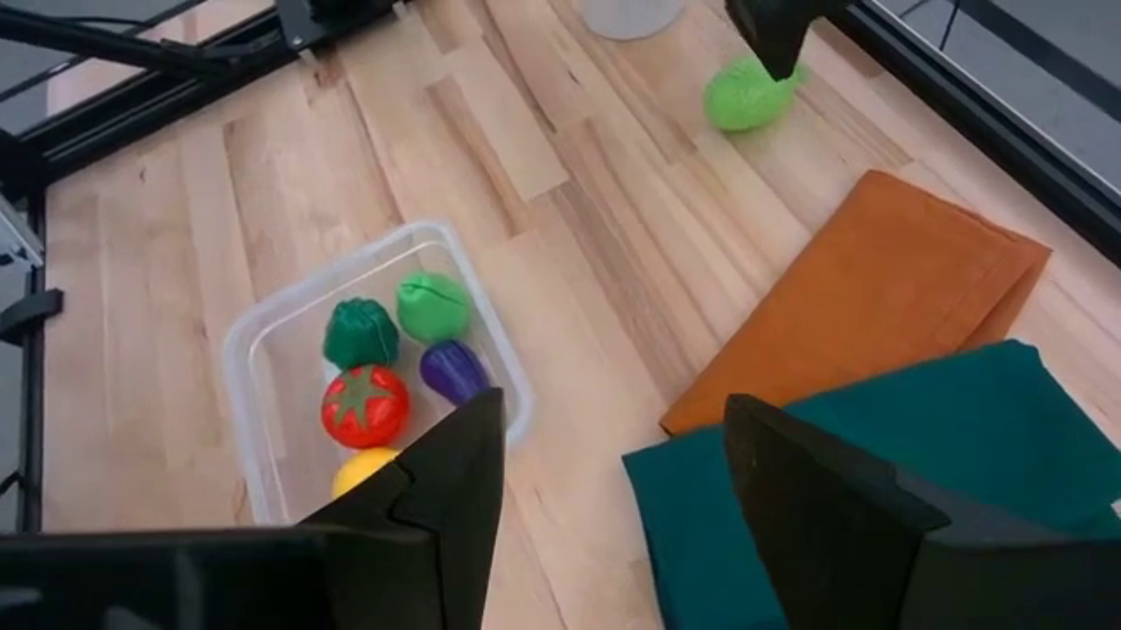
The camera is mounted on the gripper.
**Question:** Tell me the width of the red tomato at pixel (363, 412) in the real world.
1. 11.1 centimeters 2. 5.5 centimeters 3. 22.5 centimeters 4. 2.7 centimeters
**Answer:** 2

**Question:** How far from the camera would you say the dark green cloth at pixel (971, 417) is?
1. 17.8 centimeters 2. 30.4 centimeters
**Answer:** 2

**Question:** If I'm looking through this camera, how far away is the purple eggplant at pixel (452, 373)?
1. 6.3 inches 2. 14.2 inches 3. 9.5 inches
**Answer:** 2

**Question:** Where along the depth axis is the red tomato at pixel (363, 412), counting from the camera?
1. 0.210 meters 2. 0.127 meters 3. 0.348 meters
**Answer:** 3

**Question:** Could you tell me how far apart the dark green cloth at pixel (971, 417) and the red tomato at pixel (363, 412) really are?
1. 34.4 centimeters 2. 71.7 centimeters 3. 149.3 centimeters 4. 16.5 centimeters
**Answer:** 1

